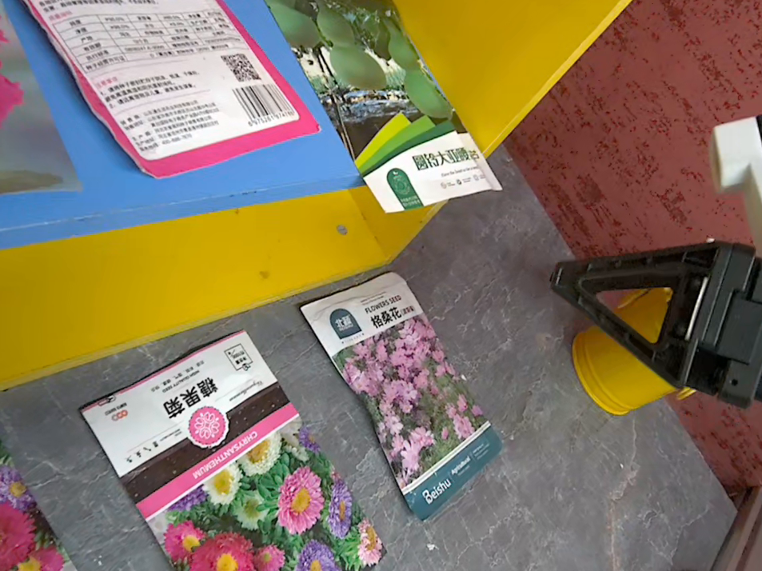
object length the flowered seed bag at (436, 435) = 6.7 inches
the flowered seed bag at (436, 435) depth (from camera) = 16.4 inches
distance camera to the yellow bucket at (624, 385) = 21.0 inches
